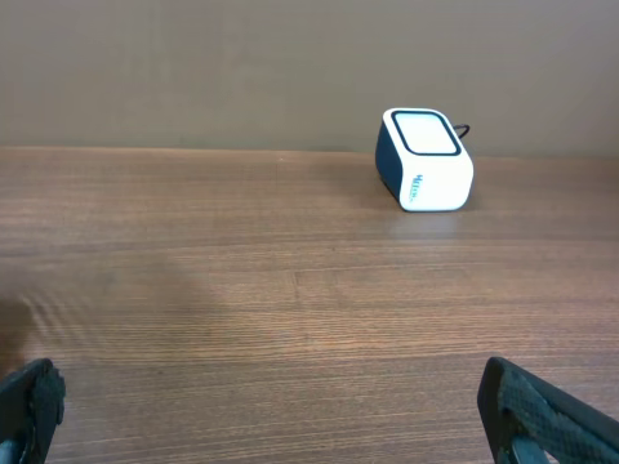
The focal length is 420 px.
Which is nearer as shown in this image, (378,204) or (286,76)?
(378,204)

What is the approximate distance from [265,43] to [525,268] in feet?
1.367

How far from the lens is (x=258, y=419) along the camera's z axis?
0.266m

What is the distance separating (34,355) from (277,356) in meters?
0.176

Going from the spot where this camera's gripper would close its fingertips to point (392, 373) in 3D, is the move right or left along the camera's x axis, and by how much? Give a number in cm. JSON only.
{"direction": "right", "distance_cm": 7.0}

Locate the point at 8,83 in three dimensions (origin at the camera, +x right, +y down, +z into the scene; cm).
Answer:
(-39.9, -19.8, 51.7)

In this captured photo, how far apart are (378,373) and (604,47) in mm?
631

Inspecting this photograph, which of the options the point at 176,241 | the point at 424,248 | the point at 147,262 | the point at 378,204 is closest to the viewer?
the point at 147,262

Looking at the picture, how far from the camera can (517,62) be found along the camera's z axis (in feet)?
2.092

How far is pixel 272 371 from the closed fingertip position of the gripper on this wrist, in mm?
215

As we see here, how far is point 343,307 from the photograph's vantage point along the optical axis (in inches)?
14.32

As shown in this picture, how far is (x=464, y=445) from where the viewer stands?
0.894 ft

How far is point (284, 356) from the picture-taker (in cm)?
31.2

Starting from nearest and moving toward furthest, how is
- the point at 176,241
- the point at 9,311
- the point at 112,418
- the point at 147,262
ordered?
the point at 112,418
the point at 9,311
the point at 147,262
the point at 176,241

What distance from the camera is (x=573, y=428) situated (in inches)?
2.76

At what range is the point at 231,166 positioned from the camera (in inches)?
22.27

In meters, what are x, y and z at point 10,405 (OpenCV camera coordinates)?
(-0.055, 0.032, 0.072)

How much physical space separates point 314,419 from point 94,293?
0.208 m

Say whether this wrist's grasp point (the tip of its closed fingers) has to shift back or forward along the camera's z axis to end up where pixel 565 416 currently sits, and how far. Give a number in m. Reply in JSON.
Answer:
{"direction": "back", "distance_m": 0.023}

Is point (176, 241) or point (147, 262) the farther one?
point (176, 241)

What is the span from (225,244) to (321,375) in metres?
0.175

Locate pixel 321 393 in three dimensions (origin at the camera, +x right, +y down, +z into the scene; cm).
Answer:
(0.8, 11.2, 29.0)

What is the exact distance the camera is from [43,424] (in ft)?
0.272

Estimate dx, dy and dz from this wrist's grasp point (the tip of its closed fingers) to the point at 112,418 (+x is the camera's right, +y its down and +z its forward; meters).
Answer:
(-0.114, 0.084, 0.158)

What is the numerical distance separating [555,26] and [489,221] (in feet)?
1.052

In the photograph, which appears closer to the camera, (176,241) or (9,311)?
(9,311)

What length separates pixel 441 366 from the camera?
0.323m
